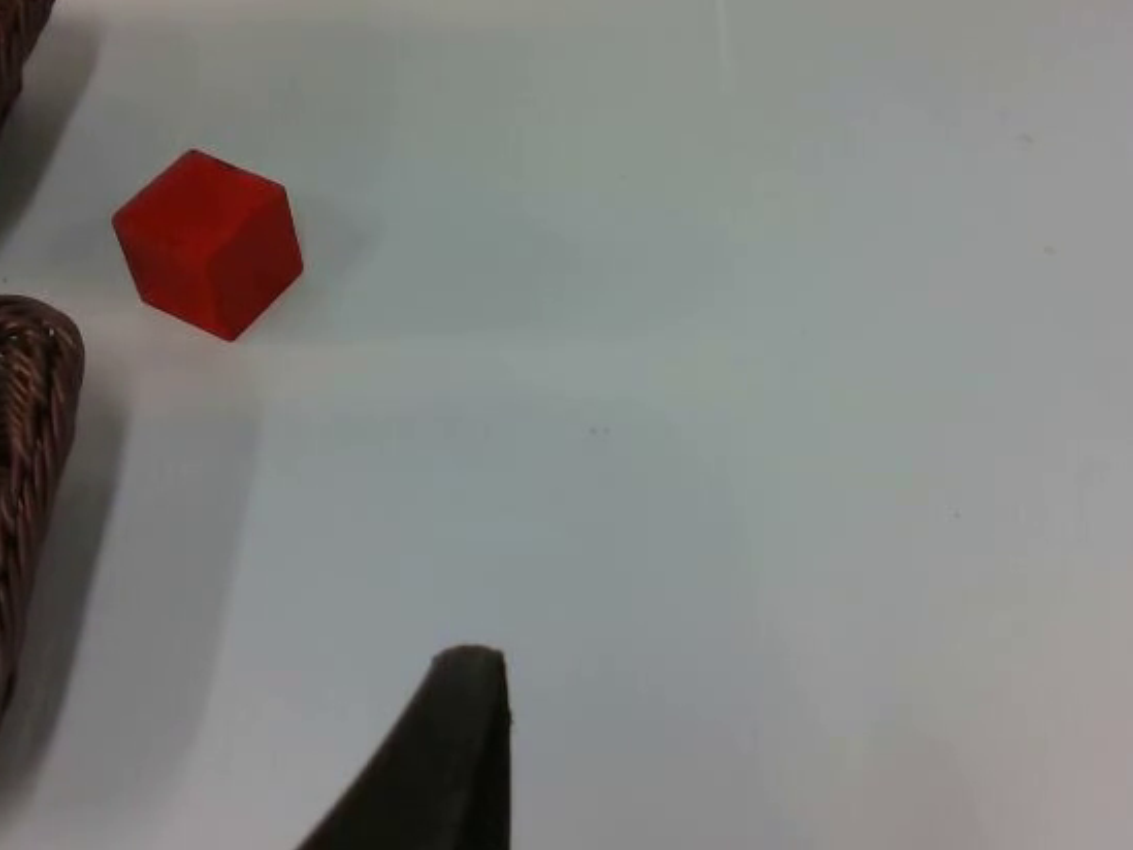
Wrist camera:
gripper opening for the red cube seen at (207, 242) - 3.0in.
